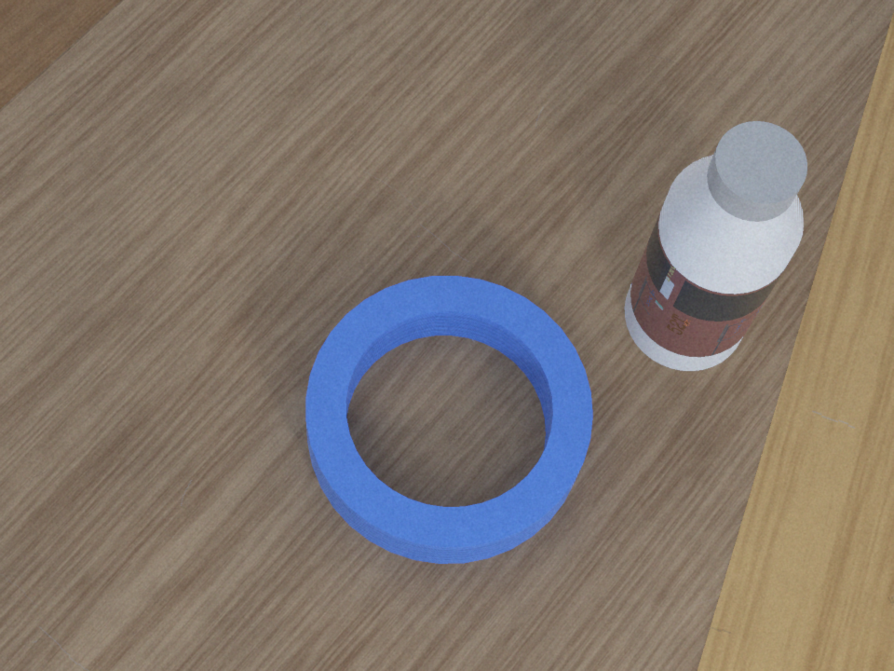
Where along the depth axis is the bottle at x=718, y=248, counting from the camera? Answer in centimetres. Roughly 53.8 cm from the viewpoint.
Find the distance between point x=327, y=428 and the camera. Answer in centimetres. 58.3 cm.
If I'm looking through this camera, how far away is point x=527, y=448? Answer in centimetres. It's roughly 61.0 cm from the lens.
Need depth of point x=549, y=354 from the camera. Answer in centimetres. Somewhere near 59.9 cm.
